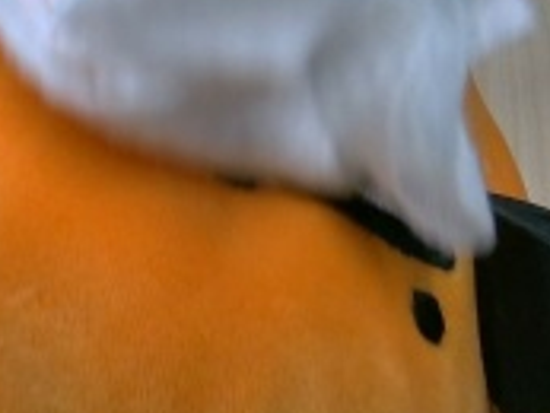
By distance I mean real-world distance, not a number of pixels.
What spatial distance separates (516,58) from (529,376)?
0.566 ft

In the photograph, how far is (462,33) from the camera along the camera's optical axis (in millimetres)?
73

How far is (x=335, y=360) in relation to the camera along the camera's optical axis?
83mm

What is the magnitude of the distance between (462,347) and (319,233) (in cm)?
2.0

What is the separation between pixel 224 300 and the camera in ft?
0.26

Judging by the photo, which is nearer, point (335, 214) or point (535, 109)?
point (335, 214)

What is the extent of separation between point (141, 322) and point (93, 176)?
1.8 cm

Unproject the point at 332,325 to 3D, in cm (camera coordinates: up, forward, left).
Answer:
(-1.4, 8.4, -0.6)

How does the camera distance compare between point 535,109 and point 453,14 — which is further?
point 535,109

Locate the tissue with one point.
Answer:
[255,39]

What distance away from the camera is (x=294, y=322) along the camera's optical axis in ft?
0.27

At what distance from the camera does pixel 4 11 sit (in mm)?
71

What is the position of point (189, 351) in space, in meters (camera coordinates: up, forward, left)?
(-0.016, 0.076, 0.009)

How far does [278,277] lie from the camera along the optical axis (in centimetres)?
8.2

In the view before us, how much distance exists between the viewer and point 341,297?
0.280ft

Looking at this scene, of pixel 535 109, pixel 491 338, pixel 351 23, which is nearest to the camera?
pixel 351 23

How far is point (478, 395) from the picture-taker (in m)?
0.09
